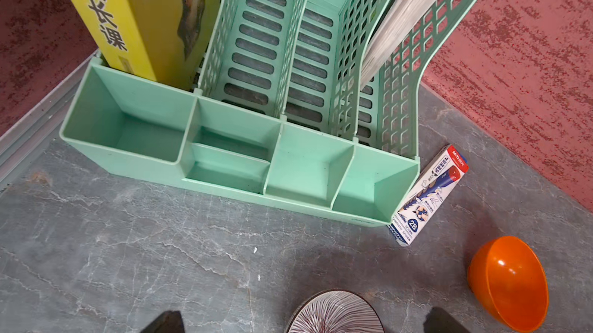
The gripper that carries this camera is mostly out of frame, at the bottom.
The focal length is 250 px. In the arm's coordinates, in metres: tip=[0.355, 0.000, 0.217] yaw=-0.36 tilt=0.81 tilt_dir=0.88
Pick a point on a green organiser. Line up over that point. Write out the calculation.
Green organiser: at (276, 136)
Going straight down, the gripper lands at: (244, 280)
Error right in the image ≈ 0.016 m
Error up in the image ≈ 0.133 m
Image right, in the arm's axes = (cos(yaw), sin(yaw)) = (cos(-0.36), sin(-0.36)) = (0.936, -0.352)
Image up, in the arm's axes = (-sin(yaw), cos(yaw)) = (0.352, 0.936)
Move = error right · image right + error up · image up = 0.016 · (0.936, -0.352) + 0.133 · (0.352, 0.936) = (0.062, 0.119) m
Goal = tip + move = (0.355, 0.000) + (0.062, 0.119) = (0.417, 0.119) m
Distance to move = √(0.062² + 0.119²) = 0.134 m
Lined up before moving (within 0.02 m)? 0.134 ≥ 0.02, so no
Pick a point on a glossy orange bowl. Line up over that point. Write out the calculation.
Glossy orange bowl: at (505, 276)
Going straight down, the gripper lands at: (244, 280)
Error right in the image ≈ 0.378 m
Error up in the image ≈ -0.004 m
Image right, in the arm's axes = (cos(yaw), sin(yaw)) = (cos(-0.36), sin(-0.36)) = (0.936, -0.352)
Image up, in the arm's axes = (-sin(yaw), cos(yaw)) = (0.352, 0.936)
Move = error right · image right + error up · image up = 0.378 · (0.936, -0.352) + (-0.004) · (0.352, 0.936) = (0.352, -0.137) m
Goal = tip + move = (0.355, 0.000) + (0.352, -0.137) = (0.707, -0.137) m
Distance to move = √(0.352² + (-0.137)²) = 0.378 m
Lined up before moving (within 0.02 m)? 0.378 ≥ 0.02, so no
